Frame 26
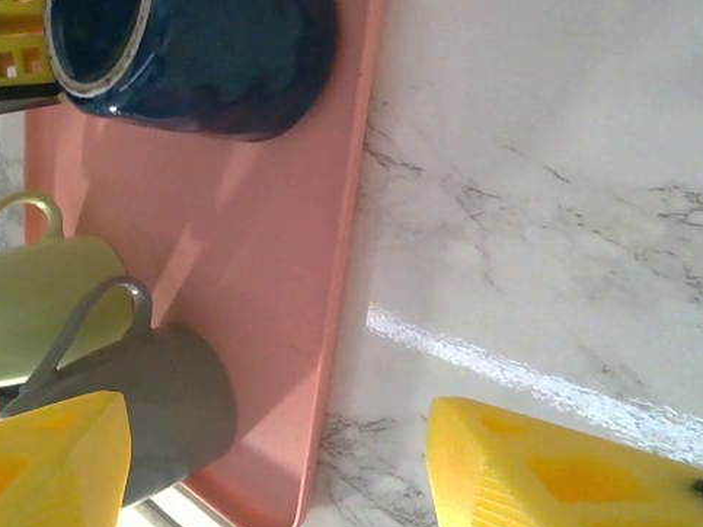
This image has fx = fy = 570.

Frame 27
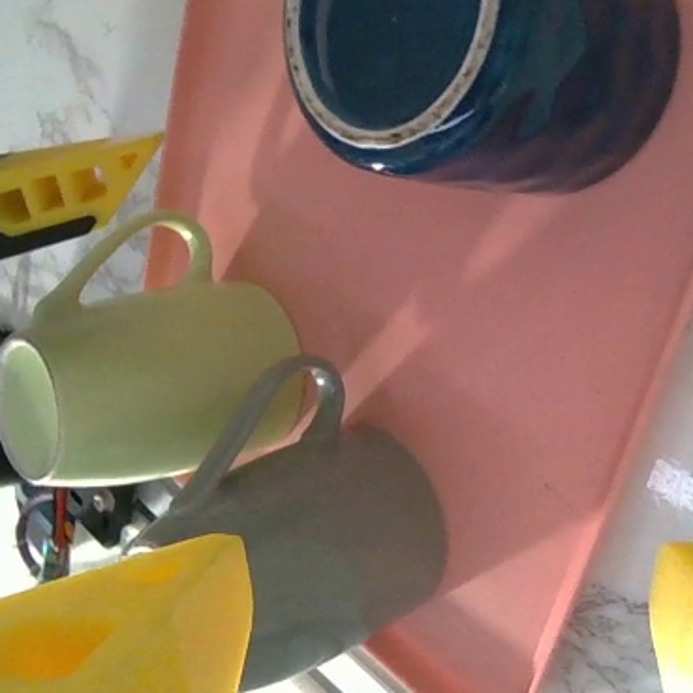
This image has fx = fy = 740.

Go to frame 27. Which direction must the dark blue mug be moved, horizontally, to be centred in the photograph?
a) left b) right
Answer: a)
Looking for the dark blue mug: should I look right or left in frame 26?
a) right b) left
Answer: b)
